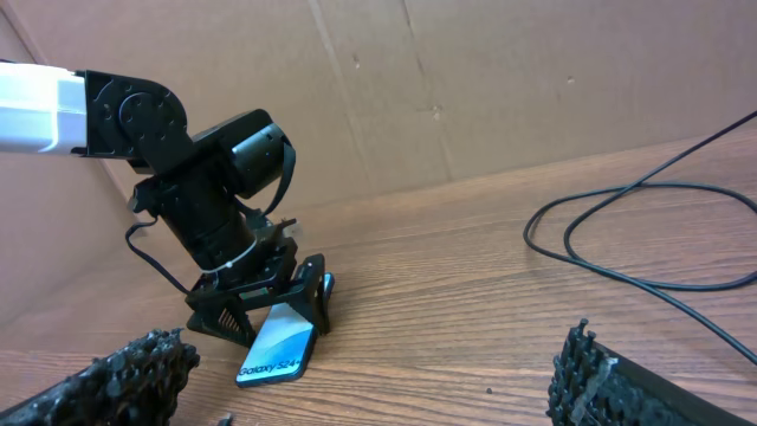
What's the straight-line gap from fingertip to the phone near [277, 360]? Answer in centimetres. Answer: roughly 32.3 cm
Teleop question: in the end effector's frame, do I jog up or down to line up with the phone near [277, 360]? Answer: down
